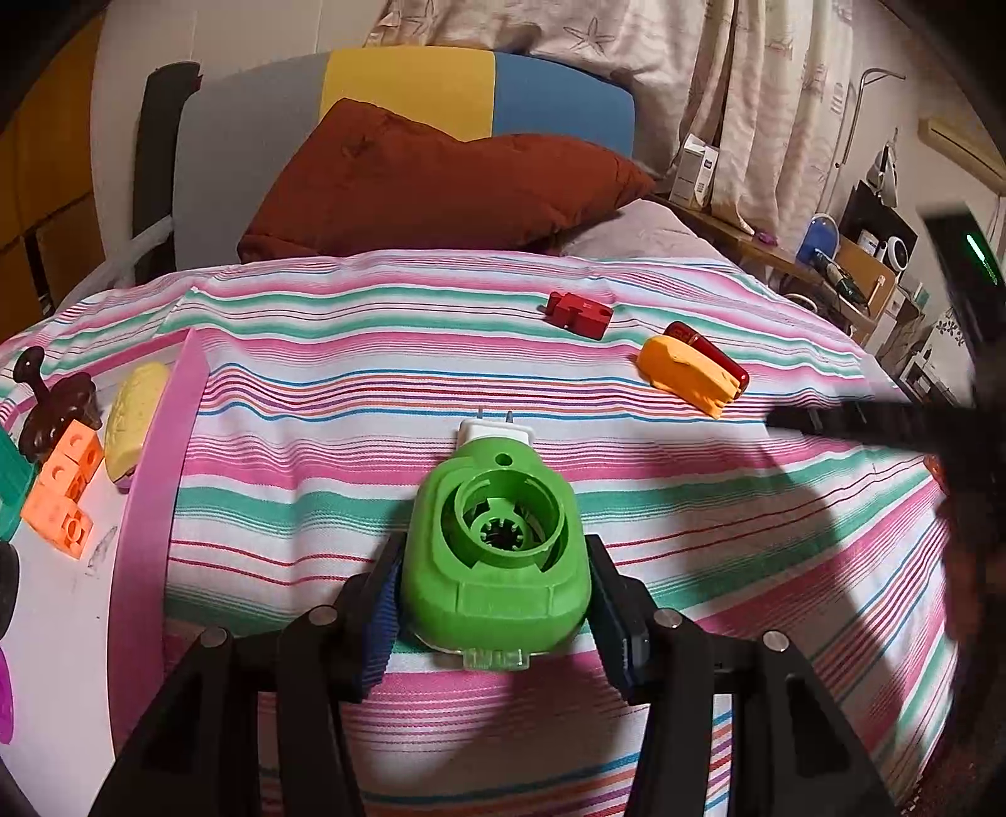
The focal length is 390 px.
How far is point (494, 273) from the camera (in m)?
0.30
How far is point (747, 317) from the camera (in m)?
0.36
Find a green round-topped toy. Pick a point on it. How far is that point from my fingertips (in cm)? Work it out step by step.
Where the fingertips would meet: at (494, 539), depth ~ 13.1 cm
Green round-topped toy: at (494, 571), depth ~ 8.8 cm
Forward = object depth - fingertip depth = 8.8 - 13.1 = -4.3 cm
Right of the fingertips ~ 0.0 cm
Down from the fingertips ~ -0.3 cm
Distance = sqrt(forward**2 + right**2 + down**2) = sqrt((-4.3)**2 + 0.0**2 + (-0.3)**2) = 4.3 cm
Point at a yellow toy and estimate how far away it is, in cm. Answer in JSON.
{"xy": [672, 367], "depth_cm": 21.6}
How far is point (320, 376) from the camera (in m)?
0.19
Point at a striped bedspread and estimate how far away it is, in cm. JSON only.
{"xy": [347, 370], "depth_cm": 18.9}
